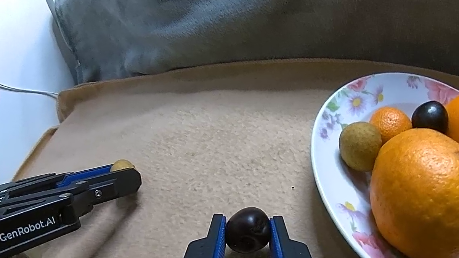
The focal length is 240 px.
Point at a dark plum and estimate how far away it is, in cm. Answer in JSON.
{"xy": [247, 229], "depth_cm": 11.2}
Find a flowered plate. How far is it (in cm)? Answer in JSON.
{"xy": [331, 166], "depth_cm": 12.7}
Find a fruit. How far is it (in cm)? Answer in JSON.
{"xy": [122, 164], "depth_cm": 16.8}
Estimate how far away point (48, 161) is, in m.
0.25
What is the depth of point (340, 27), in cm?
17.2
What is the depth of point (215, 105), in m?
0.23
